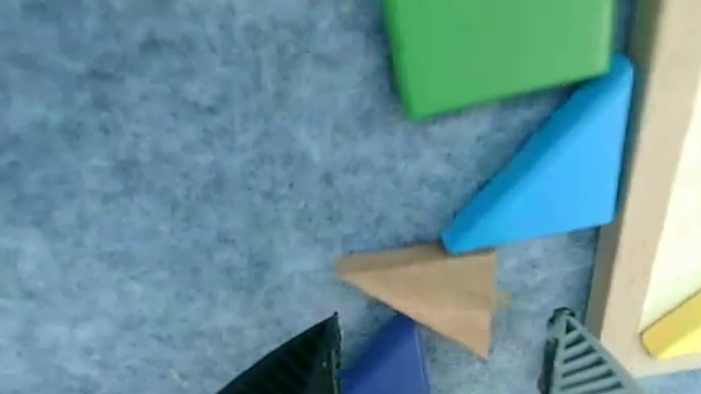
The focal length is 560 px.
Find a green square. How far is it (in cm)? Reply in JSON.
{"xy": [487, 27], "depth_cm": 8.5}
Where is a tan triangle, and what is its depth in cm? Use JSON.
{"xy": [445, 290], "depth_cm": 11.9}
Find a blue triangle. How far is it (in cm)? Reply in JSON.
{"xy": [555, 188], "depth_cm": 10.6}
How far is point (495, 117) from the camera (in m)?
0.10
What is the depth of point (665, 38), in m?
0.09
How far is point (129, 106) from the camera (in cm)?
9.7
